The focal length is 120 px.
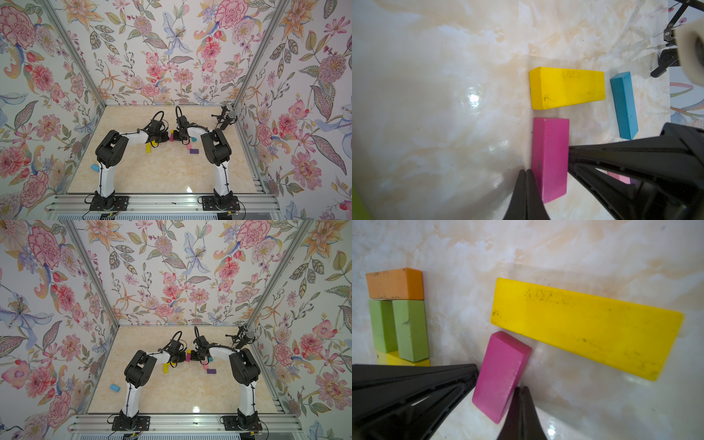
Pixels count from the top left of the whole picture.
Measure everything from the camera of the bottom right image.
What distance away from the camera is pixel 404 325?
0.13 m

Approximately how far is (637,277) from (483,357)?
12.1cm

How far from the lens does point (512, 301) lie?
0.256 ft

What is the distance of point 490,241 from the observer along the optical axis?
9.8 centimetres

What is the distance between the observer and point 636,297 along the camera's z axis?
67mm

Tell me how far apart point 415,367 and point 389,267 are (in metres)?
0.15

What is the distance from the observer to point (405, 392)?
0.07 m

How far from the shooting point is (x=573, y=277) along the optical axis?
7.8 centimetres

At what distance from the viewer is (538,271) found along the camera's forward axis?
86 mm

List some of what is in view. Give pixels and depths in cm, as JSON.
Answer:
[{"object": "orange block", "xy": [394, 283], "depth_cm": 12.7}]

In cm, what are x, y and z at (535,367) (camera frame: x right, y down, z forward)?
(0.9, 2.9, 9.4)

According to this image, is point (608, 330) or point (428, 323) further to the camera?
point (428, 323)

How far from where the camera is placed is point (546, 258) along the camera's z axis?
0.272ft

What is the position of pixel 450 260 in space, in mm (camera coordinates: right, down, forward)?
(-69, -58, 115)

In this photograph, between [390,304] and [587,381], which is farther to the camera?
[390,304]

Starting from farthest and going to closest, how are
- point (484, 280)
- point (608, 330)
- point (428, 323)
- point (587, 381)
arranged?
point (428, 323) > point (484, 280) > point (587, 381) > point (608, 330)

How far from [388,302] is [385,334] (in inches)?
1.46

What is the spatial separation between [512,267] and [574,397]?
0.10m
